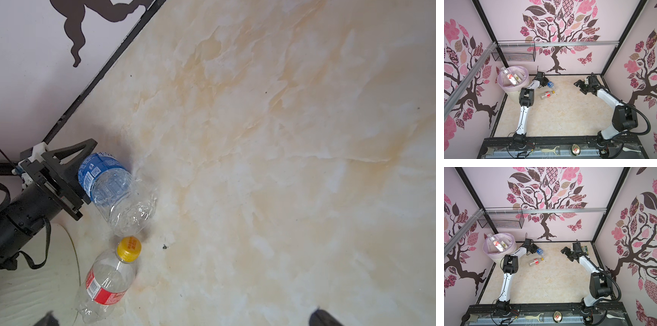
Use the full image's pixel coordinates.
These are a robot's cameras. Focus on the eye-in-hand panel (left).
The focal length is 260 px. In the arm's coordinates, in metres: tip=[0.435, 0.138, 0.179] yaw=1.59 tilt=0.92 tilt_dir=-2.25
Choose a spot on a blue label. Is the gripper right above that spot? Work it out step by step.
Blue label: at (111, 189)
Where the gripper would land: (322, 255)
Offset right in the image ≈ -0.238 m
Offset up in the image ≈ 0.057 m
Image right, in the arm's axes = (cos(yaw), sin(yaw)) = (cos(1.59), sin(1.59)) = (-0.019, 1.000)
Image up, in the arm's axes = (-sin(yaw), cos(yaw)) = (-1.000, -0.019)
Move = offset right × image right + offset up × image up = -0.238 × (-0.019, 1.000) + 0.057 × (-1.000, -0.019) = (-0.052, -0.239) m
Target = tip + move = (0.435, 0.138) + (-0.052, -0.239) = (0.383, -0.101) m
Length of the move = √((-0.052)² + (-0.239)²) = 0.245 m
Lined up (within 0.02 m)? 0.245 ≥ 0.02, so no
